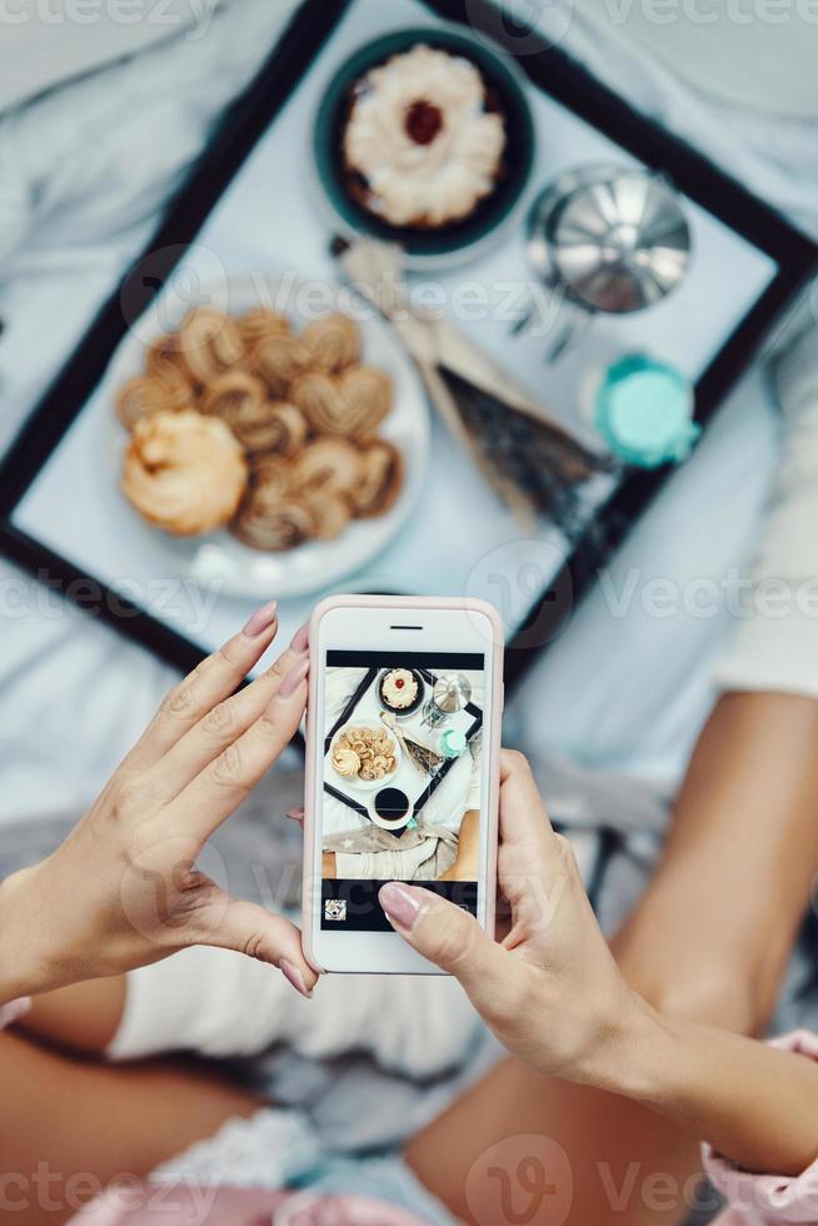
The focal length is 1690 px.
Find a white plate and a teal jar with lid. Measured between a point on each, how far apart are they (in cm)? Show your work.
White plate: at (395, 428), depth ~ 97.4 cm
Teal jar with lid: at (646, 412), depth ~ 95.4 cm
Gap across the image ~ 14.2 cm
Depth gap = 97.4 - 95.4 = 2.0 cm
Total distance = sqrt(gap across the image**2 + depth gap**2) = sqrt(14.2**2 + 2.0**2) = 14.3 cm
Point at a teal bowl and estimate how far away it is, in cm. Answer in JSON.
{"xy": [513, 154], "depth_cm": 96.4}
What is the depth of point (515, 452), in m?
0.974
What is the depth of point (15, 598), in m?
1.016
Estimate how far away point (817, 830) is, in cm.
95.5
